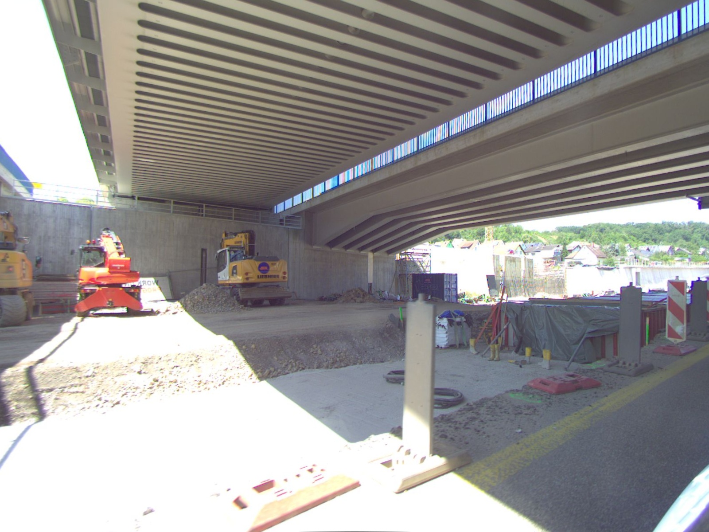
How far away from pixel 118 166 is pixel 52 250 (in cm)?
643

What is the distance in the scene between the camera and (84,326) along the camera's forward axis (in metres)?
14.7

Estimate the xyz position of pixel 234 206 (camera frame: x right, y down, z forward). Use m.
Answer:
(-9.56, -4.55, 35.09)

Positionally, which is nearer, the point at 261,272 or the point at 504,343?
the point at 504,343

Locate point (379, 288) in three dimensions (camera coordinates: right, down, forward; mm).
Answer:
(2206, 1851, 38168)

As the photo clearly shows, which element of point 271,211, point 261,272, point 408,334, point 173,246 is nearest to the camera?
point 408,334

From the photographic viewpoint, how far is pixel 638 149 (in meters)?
15.4

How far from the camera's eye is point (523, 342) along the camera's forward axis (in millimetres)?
11891

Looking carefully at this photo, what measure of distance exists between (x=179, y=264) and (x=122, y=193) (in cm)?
547

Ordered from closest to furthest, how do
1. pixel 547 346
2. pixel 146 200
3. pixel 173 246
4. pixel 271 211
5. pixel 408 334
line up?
pixel 547 346 < pixel 408 334 < pixel 173 246 < pixel 146 200 < pixel 271 211

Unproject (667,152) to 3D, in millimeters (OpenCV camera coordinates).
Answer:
(10265, -3573, 14337)

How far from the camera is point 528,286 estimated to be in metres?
57.4

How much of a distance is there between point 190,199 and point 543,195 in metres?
24.1

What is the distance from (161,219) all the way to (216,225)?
3.65 metres

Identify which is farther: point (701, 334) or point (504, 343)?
point (504, 343)

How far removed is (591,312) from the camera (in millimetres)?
11176

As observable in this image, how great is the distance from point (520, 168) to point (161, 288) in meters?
22.1

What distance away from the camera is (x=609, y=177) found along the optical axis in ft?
58.2

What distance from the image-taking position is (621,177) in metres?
17.6

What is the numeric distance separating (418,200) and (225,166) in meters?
10.3

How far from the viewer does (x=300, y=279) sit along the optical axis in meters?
35.5

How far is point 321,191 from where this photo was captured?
32.4 meters

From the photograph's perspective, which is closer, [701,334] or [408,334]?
[701,334]
